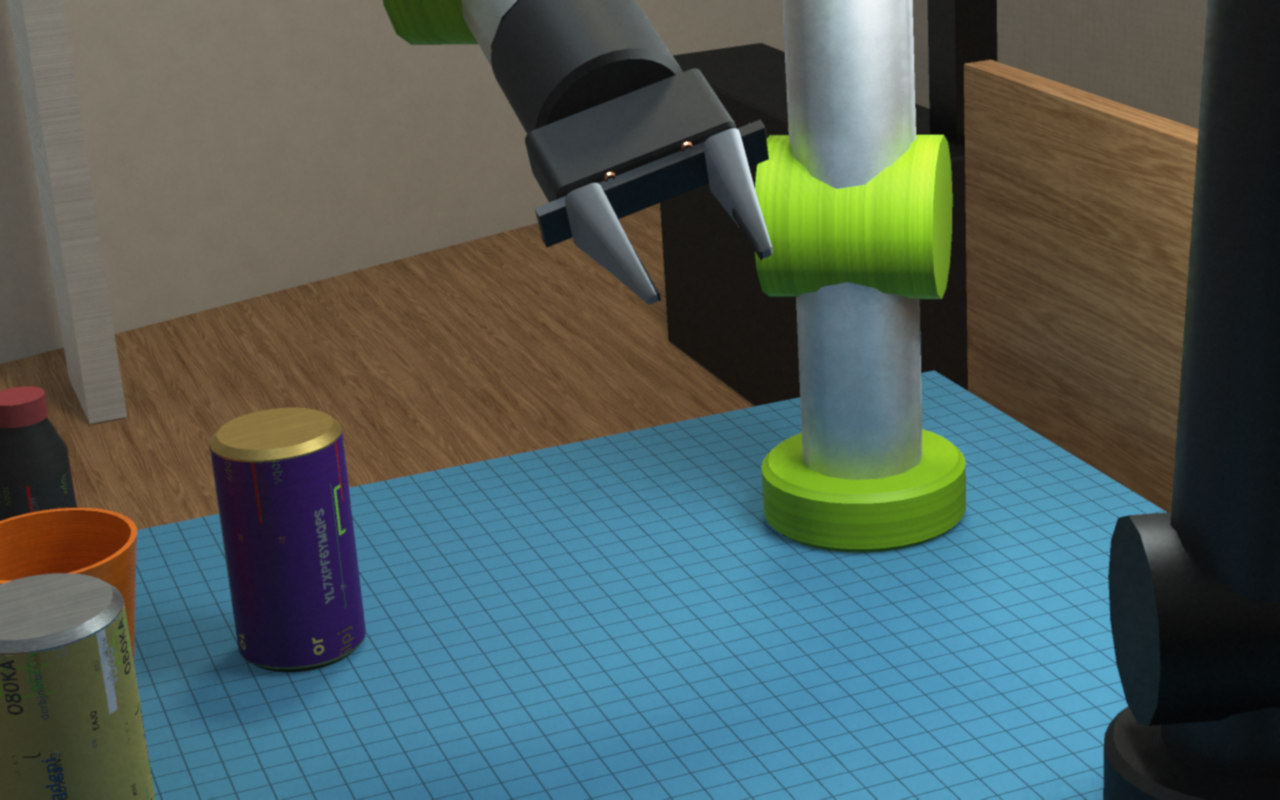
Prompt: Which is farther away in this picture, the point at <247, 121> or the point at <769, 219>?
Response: point at <247, 121>

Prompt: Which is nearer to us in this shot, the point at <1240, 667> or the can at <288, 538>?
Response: point at <1240, 667>

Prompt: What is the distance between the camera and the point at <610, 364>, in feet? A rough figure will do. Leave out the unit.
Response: 12

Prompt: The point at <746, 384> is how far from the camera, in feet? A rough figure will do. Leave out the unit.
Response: 11

